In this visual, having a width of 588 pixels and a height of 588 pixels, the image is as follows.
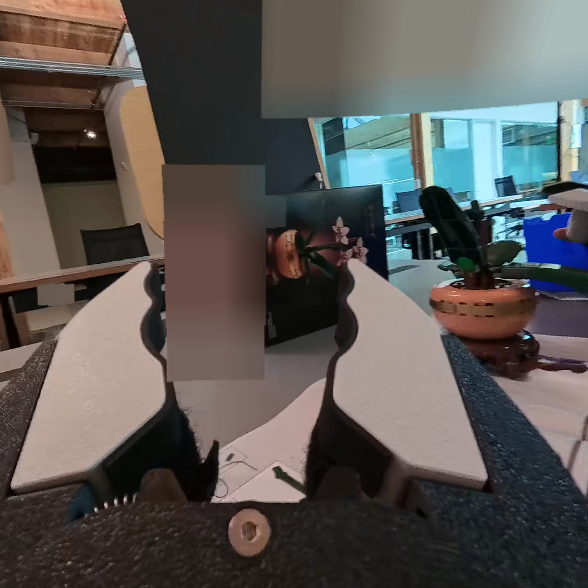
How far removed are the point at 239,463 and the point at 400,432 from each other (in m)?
0.19

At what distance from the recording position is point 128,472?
2.49 inches

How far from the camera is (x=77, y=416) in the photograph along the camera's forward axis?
6.6 cm

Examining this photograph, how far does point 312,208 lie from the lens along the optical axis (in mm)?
471

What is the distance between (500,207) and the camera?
4.03 m

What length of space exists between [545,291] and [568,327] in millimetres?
153

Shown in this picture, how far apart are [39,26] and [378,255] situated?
532.9 centimetres

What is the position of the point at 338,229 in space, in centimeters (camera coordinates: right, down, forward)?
(5.5, -9.0, 50.1)

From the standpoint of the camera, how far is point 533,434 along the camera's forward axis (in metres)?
0.07

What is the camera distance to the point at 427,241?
3697mm

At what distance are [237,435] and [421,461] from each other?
0.736 feet

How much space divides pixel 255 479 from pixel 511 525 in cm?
18.5

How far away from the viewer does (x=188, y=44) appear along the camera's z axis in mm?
533

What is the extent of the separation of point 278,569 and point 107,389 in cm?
4.8

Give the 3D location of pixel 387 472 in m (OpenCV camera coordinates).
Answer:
(0.016, 0.032, 0.067)

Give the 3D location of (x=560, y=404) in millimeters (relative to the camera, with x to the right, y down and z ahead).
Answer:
(178, 75, 271)

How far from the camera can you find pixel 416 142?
4851 millimetres

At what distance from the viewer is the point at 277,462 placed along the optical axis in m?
0.23
